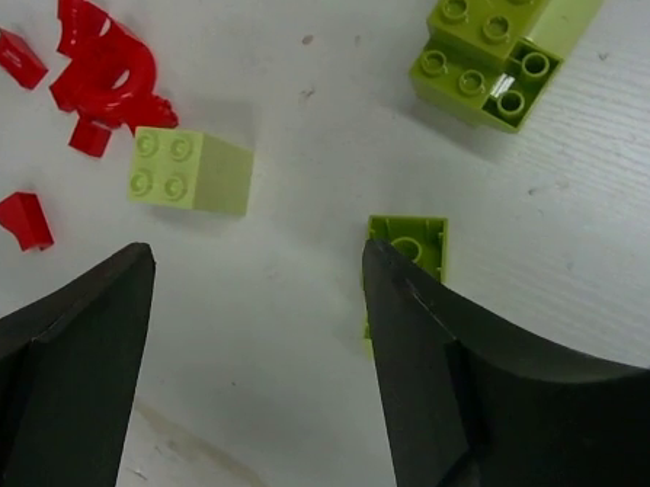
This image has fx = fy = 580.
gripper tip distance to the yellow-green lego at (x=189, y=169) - 9 centimeters
